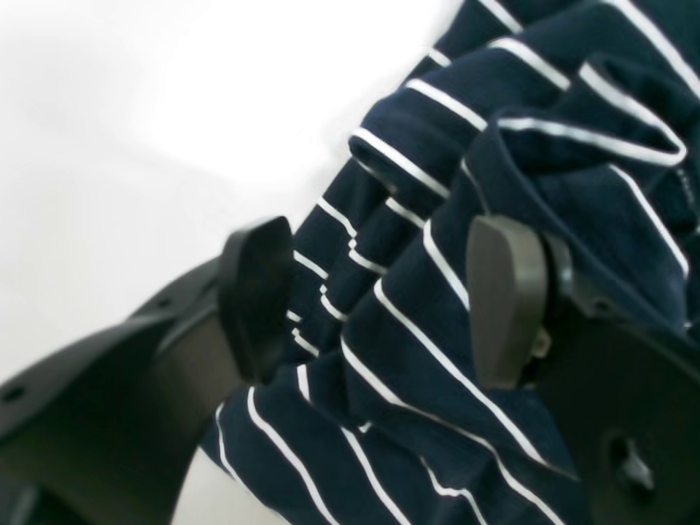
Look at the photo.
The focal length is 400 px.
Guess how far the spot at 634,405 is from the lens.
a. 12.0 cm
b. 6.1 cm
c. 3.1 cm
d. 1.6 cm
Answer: b.
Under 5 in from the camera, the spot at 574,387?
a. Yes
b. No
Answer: a.
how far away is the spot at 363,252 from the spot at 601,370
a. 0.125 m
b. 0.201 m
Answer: a.
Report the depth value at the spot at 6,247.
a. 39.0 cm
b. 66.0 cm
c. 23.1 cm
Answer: c.
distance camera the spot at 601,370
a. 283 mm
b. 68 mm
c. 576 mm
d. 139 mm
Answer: b.
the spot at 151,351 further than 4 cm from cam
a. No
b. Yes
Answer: b.
